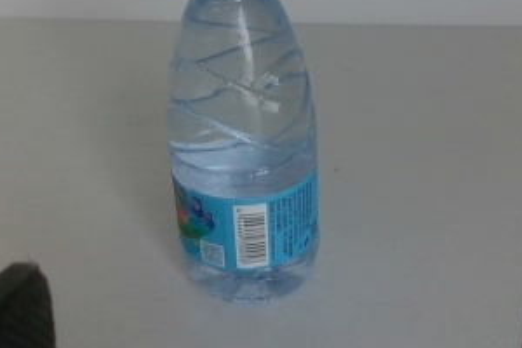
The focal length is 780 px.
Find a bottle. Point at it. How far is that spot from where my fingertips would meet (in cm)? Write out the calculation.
Where the fingertips would meet: pixel (287, 322), depth: about 11.9 cm
Bottle: pixel (240, 113), depth: about 31.5 cm
Ahead = object depth - fingertip depth = 31.5 - 11.9 = 19.6 cm
Right of the fingertips: about -0.7 cm
Down from the fingertips: about -3.1 cm
Distance = sqrt(ahead^2 + right^2 + down^2) = sqrt(19.6^2 + (-0.7)^2 + (-3.1)^2) = 19.9 cm
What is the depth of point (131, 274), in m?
0.380
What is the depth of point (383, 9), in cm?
63.1
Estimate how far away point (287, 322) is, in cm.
34.5
